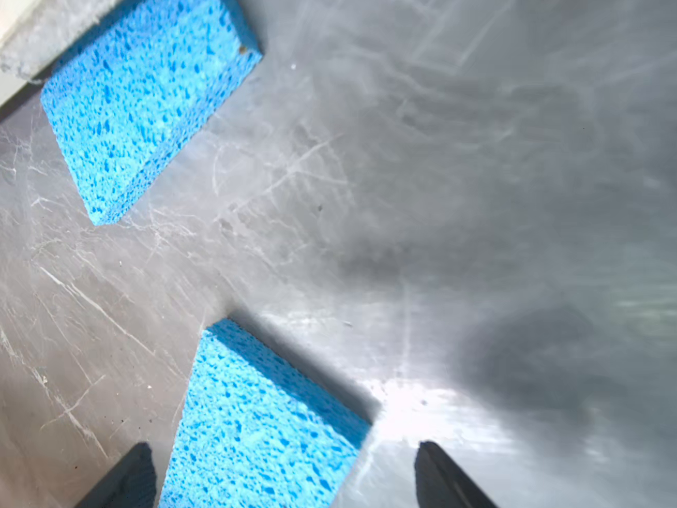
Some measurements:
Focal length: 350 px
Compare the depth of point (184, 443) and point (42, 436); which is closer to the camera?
point (184, 443)

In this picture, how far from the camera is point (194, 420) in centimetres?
15.7

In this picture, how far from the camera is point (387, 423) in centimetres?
13.5

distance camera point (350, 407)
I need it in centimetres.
14.0

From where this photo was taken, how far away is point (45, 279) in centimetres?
21.9

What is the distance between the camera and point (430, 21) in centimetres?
10.9

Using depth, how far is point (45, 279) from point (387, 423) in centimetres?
24.6

